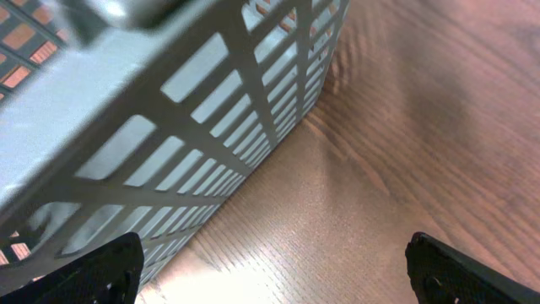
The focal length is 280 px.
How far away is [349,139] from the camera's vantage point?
313 millimetres

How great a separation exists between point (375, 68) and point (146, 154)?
30.5 centimetres

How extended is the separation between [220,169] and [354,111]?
202 mm

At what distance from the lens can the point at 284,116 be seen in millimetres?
212

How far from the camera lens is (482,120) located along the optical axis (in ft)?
0.980

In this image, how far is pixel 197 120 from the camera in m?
0.111

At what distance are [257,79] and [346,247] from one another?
224mm

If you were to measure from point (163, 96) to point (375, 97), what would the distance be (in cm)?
28.8

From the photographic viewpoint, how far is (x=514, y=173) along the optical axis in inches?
11.08

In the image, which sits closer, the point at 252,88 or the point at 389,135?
the point at 252,88

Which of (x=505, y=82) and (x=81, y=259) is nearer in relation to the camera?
(x=81, y=259)

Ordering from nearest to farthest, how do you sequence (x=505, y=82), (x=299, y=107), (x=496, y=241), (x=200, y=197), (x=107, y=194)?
(x=107, y=194)
(x=200, y=197)
(x=299, y=107)
(x=496, y=241)
(x=505, y=82)

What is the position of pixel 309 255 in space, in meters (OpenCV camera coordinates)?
(0.040, 0.108, 0.288)

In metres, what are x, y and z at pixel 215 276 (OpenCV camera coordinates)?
(-0.060, 0.134, 0.295)

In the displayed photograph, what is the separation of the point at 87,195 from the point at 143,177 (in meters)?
0.022

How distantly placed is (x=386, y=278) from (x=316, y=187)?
0.114 m

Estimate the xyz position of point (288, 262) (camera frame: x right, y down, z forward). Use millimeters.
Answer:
(17, 116, 289)

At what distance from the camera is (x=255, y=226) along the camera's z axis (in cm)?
30.2

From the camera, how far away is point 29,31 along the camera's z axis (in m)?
0.262

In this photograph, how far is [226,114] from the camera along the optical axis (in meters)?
0.127

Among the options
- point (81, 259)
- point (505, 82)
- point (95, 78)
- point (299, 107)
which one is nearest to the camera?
point (95, 78)

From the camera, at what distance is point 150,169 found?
10.7 centimetres

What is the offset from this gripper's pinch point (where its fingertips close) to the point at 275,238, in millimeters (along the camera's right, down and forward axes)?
(5, 59, 201)

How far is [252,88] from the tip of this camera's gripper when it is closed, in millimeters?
72

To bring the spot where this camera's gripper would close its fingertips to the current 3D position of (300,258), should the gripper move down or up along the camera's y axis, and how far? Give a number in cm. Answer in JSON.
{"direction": "down", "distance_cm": 7.8}

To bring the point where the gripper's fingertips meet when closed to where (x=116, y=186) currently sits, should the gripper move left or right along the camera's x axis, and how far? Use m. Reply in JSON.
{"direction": "left", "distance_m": 0.054}

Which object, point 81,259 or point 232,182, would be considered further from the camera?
point 232,182
